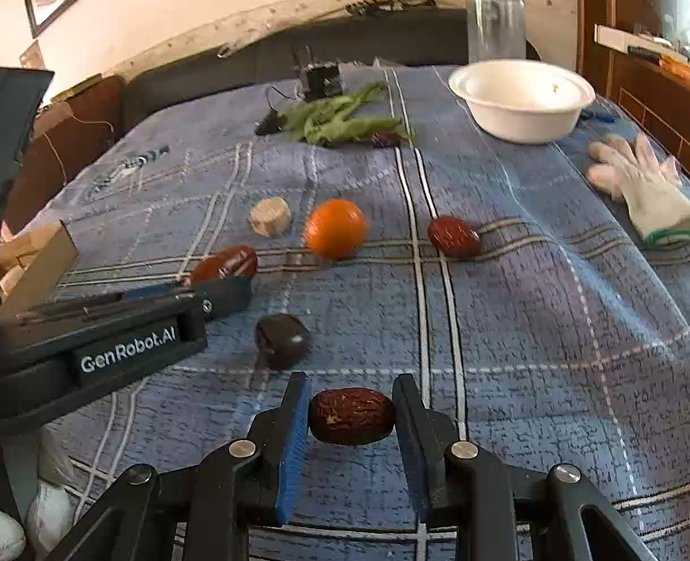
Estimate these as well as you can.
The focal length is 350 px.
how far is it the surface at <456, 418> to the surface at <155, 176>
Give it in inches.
15.5 in
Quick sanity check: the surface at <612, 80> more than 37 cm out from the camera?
yes
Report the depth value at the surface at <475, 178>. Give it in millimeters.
223 mm
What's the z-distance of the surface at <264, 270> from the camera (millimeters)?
206 mm
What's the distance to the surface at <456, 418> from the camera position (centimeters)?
12.5 cm
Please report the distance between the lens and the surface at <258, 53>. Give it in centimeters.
112.6 cm
